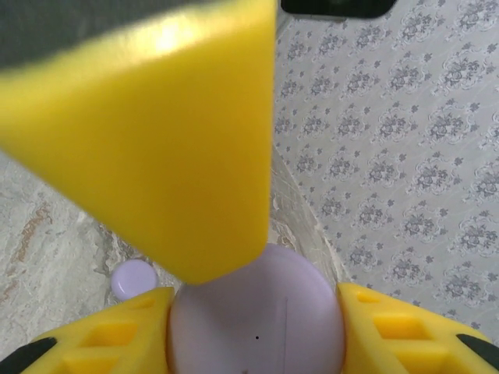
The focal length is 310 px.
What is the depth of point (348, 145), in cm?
62.3
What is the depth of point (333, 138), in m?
0.648
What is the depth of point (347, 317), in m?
0.076
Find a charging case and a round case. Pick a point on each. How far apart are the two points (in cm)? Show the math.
Charging case: at (257, 312), depth: about 7.2 cm
Round case: at (132, 278), depth: about 33.2 cm
Gap in the image plane: about 14.9 cm
Depth gap = 33.2 - 7.2 = 26.0 cm
Straight-line distance = sqrt(gap in the image plane^2 + depth gap^2) = sqrt(14.9^2 + 26.0^2) = 30.0 cm
